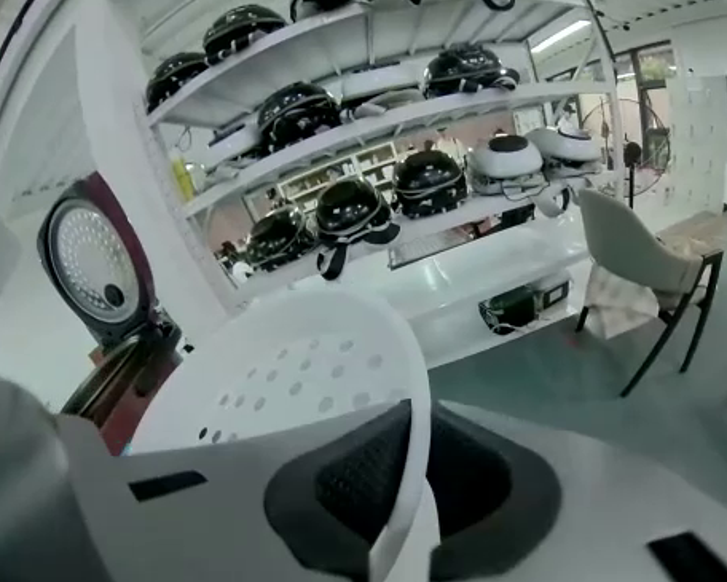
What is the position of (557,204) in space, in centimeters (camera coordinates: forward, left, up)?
(73.6, -76.2, 35.3)

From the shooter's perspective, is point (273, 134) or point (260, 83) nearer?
point (273, 134)

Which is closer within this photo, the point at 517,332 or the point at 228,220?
the point at 517,332

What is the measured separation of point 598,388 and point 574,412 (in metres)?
0.169

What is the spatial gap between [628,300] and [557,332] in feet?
1.866

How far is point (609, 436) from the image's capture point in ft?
1.758

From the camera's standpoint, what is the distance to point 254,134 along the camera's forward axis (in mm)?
872

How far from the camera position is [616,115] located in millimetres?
556

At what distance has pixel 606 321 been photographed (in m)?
0.604

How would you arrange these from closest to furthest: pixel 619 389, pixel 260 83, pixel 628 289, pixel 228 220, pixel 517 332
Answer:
pixel 628 289 → pixel 619 389 → pixel 260 83 → pixel 517 332 → pixel 228 220

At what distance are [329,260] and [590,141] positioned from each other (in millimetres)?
1297

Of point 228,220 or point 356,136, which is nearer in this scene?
point 356,136

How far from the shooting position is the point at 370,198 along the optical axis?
101.3 cm

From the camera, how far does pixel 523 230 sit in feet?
4.469

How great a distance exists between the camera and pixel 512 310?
49.38 inches

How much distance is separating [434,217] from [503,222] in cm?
97.6

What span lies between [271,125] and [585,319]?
1647 mm

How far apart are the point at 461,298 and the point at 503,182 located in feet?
1.821

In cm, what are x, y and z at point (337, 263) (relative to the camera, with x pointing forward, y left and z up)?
(91.3, 10.0, 10.1)

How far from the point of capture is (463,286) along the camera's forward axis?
1138 millimetres

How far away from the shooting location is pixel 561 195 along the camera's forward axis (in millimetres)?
750

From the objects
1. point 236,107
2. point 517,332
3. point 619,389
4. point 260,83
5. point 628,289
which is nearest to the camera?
point 628,289

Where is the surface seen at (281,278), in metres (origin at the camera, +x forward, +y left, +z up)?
(1.092, 0.370, 0.056)
